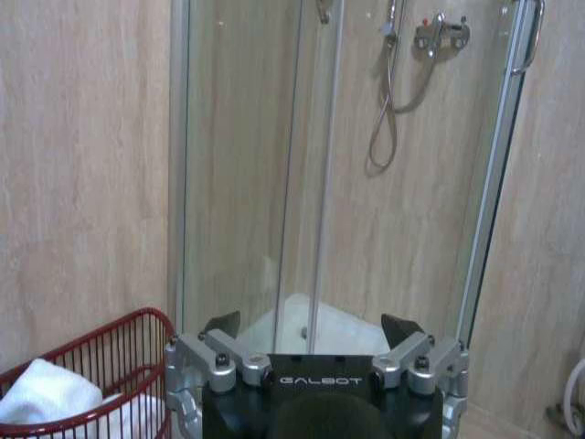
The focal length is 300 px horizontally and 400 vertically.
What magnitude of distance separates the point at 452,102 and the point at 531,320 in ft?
2.414

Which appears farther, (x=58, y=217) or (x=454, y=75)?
(x=454, y=75)

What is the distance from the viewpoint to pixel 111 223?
0.779 metres

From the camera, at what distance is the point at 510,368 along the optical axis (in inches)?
48.17

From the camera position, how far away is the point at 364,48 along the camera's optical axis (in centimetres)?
141.6

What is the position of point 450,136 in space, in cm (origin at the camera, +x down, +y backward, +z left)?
(-28.5, -128.0, -65.3)

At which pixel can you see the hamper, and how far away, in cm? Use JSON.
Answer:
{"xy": [101, 351], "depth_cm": 80.3}

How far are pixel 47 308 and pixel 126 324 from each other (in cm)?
19.6

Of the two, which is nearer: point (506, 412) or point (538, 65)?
point (538, 65)

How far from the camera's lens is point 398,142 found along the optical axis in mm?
1372

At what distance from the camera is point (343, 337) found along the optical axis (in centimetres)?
139.5

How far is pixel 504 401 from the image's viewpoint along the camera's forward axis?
1.239 metres

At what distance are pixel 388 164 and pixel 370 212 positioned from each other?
0.191 metres

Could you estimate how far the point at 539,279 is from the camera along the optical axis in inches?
45.96

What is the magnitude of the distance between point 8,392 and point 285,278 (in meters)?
0.604

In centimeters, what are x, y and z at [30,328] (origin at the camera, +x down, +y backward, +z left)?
(17.6, -66.7, 60.8)

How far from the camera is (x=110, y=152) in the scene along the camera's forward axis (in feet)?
2.463
